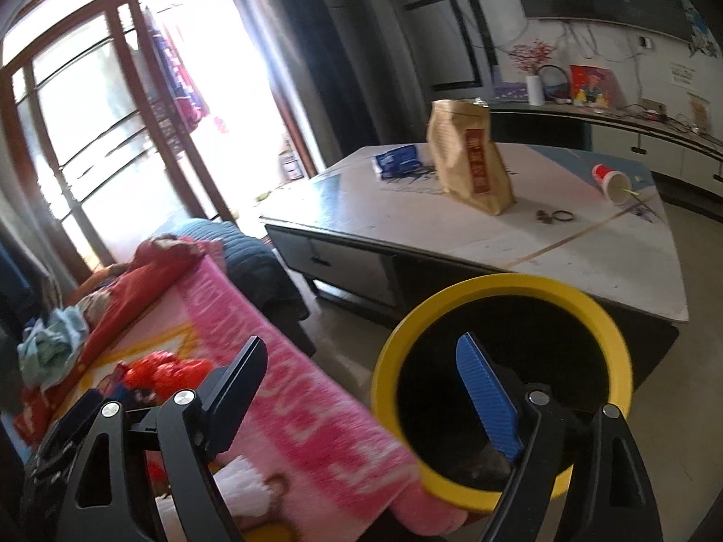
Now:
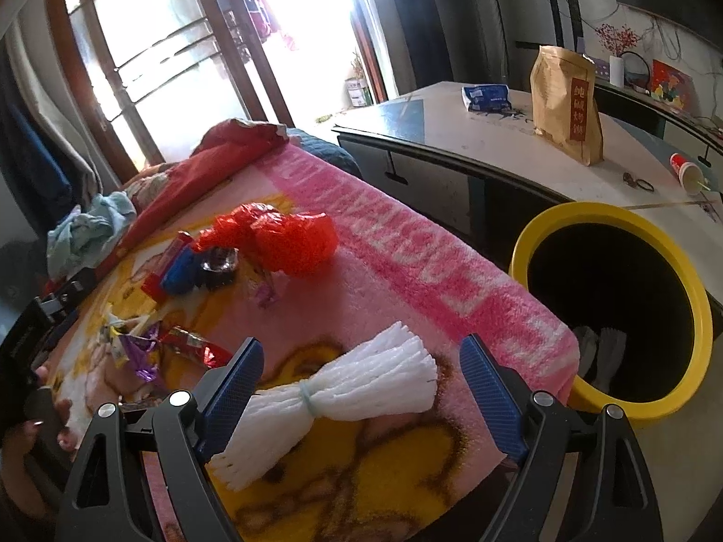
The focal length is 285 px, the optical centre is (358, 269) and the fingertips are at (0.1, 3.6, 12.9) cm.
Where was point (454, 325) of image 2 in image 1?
[292, 451]
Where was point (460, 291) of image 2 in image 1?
[301, 421]
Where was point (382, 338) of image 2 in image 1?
[226, 468]
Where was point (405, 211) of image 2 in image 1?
[272, 343]
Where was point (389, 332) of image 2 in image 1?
[230, 464]
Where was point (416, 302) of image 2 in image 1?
[269, 432]
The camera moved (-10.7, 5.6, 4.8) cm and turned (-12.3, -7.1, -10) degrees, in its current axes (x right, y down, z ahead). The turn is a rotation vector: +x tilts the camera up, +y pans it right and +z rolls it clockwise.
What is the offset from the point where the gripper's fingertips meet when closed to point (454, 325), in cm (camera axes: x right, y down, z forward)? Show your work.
In image 1: (292, 451)
Lens distortion: too large to triangulate
Estimated depth ≈ 17.0 cm
Right of the camera ≈ 6.0 cm
Down from the camera ≈ 3.5 cm
From the fingertips = (right, down, depth) − fingertips = (6.0, 3.5, 17.0) − (0.1, 3.6, 12.9) = (5.9, -0.1, 4.1) cm
Would the fingertips close on that exact spot? no
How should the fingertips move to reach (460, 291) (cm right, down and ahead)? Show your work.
In image 1: (301, 421)
Lens distortion: too large to triangulate
Estimated depth ≈ 18.5 cm
Right of the camera ≈ 6.9 cm
Down from the camera ≈ 1.5 cm
From the fingertips = (right, down, depth) − fingertips = (6.9, 1.5, 18.5) − (0.1, 3.6, 12.9) = (6.8, -2.1, 5.6) cm
Would the fingertips close on that exact spot? no
